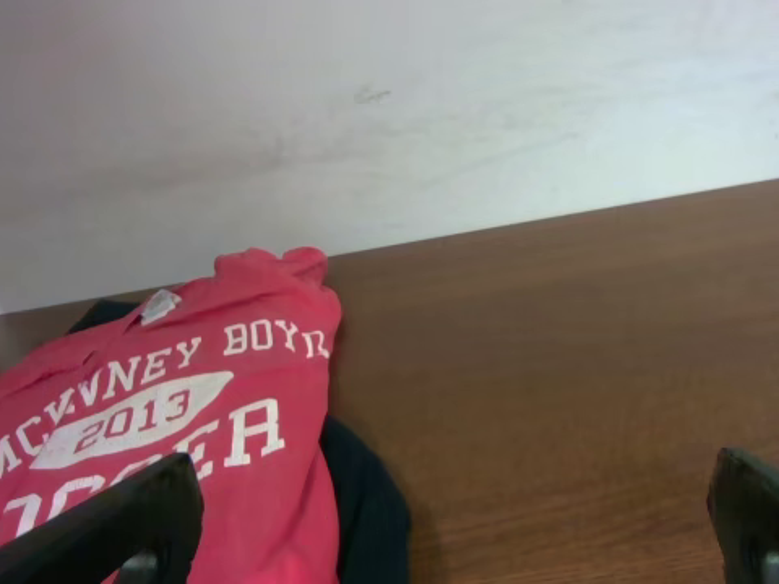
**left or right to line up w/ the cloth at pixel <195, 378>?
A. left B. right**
A

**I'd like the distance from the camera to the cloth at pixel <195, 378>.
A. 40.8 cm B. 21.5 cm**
A

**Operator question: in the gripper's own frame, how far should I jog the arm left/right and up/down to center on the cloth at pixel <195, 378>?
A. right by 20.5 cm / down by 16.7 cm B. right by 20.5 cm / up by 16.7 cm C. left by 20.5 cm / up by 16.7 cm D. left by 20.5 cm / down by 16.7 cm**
D

